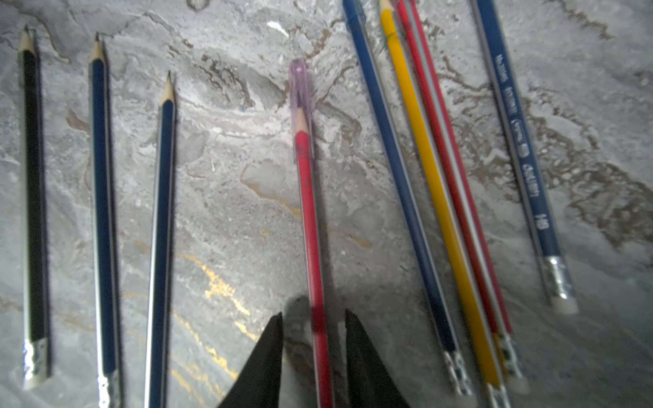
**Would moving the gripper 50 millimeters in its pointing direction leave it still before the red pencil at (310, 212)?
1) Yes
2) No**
2

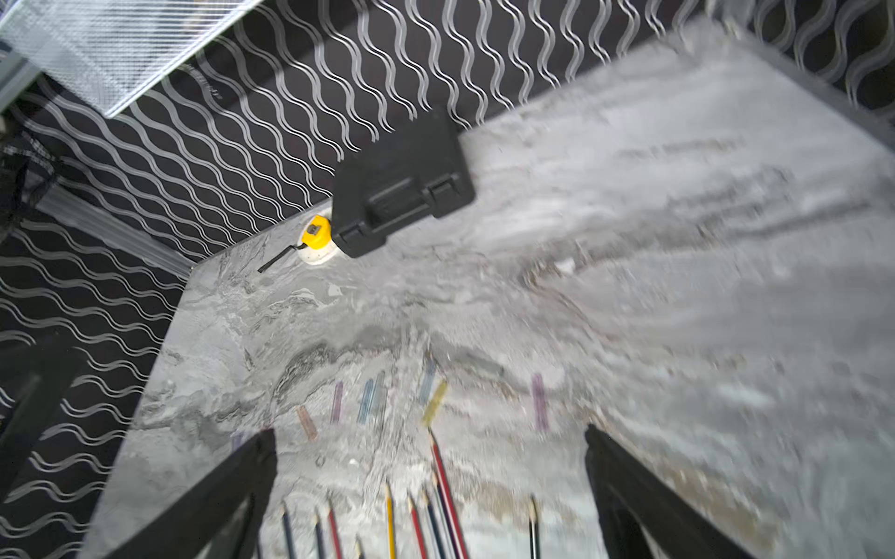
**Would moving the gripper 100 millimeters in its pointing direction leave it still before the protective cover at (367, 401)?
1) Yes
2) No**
1

